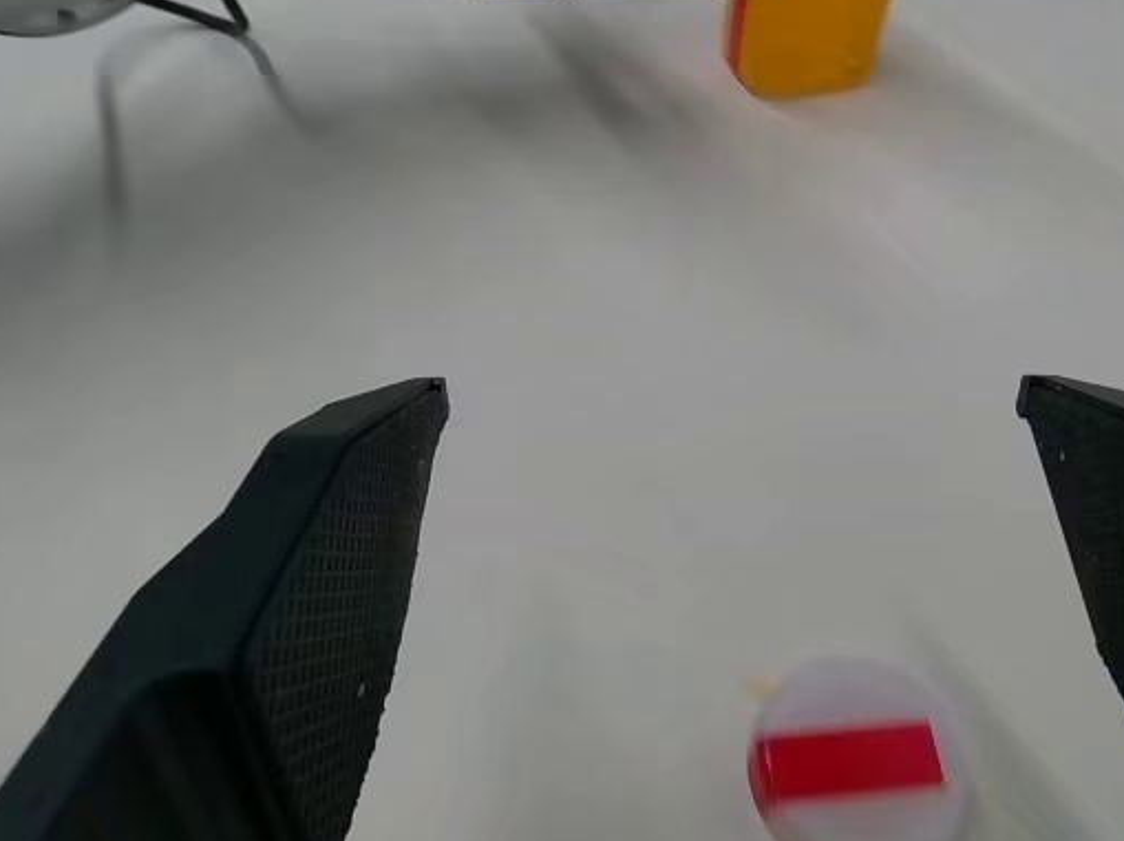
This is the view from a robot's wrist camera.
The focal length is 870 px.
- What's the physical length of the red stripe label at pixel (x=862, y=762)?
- It's 4 cm long.
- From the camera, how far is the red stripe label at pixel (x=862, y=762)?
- Close to 17 cm.
